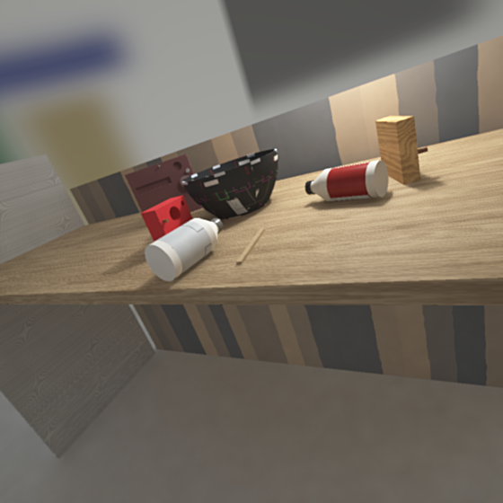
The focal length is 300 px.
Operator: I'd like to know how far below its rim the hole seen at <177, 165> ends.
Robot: 0.8 cm
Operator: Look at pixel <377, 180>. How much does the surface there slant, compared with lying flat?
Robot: 90°
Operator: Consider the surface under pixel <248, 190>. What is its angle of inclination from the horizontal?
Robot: 64°
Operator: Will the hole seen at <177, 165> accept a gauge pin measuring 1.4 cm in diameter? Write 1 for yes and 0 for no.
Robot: 1
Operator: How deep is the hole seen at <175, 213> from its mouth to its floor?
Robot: 2.1 cm
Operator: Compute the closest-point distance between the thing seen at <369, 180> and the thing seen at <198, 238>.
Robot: 19.6 cm
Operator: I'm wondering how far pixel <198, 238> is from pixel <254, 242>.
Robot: 9.9 cm
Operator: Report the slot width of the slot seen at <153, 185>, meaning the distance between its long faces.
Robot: 2.1 cm
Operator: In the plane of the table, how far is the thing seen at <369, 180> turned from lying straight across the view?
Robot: 42°
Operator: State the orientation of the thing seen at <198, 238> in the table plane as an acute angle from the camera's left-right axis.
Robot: 56°
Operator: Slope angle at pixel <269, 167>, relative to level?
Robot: 76°
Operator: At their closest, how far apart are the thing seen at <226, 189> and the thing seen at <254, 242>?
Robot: 13.7 cm
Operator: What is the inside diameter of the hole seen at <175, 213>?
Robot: 3.3 cm
